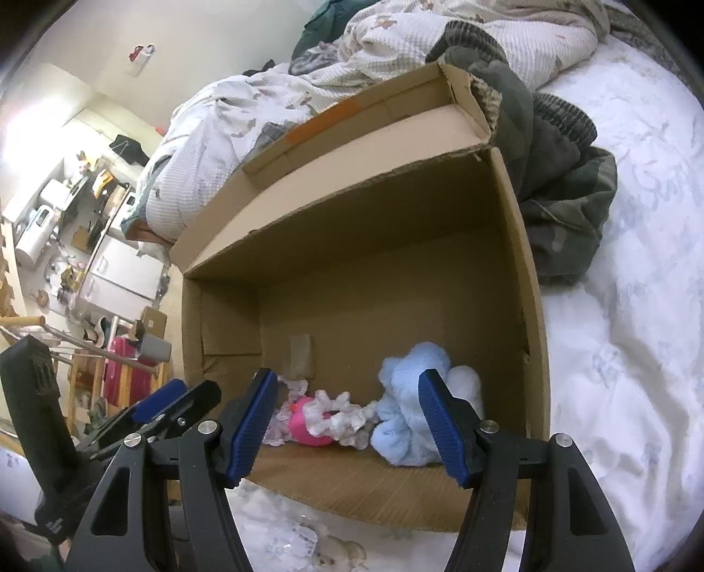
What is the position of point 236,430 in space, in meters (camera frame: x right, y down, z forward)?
(-0.037, 0.041, 0.076)

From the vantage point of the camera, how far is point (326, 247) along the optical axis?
213mm

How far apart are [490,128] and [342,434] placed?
0.762ft

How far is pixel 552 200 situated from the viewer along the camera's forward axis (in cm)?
14.3

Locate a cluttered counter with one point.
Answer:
(66, 219)

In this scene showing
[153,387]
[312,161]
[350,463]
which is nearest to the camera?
[350,463]

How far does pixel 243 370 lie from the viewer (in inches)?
11.18

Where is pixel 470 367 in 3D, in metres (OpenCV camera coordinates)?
(0.082, 0.043, 0.168)

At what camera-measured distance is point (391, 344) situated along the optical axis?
224 mm

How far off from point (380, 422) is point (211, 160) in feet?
1.768

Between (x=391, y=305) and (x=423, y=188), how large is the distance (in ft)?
0.371

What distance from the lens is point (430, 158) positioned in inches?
4.35

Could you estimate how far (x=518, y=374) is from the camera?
0.164 metres

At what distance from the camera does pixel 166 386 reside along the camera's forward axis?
0.187 metres

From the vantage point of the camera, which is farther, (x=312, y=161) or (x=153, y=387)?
(x=153, y=387)

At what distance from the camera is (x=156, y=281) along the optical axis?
7.330 ft

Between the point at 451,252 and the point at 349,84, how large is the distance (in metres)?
0.363
